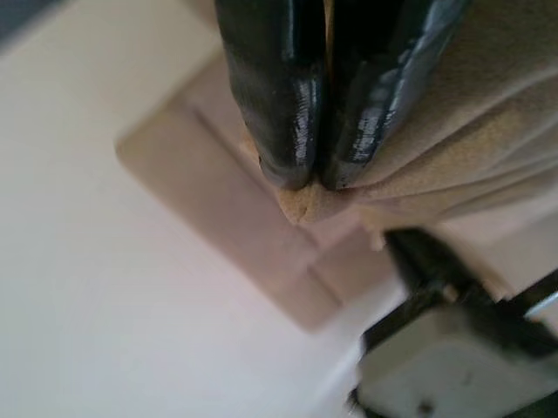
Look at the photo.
What is the depth value of the spot at pixel (329, 131)? Use a full sentence.
=> From the viewpoint of this photo, the spot at pixel (329, 131) is 6.9 centimetres away.
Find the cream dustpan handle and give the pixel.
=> I'd need a view that shows the cream dustpan handle, and this one doesn't.
How far back from the lens is the spot at pixel (272, 172)? Use a full sentence.
=> The spot at pixel (272, 172) lies at roughly 8.1 centimetres from the camera.
Give the depth of the cloth seen at (419, 166) relative to the camera. Use a full sentence.
=> The estimated depth of the cloth seen at (419, 166) from the camera is 10.0 centimetres.
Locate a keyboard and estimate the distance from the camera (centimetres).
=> This photo doesn't show any keyboard.
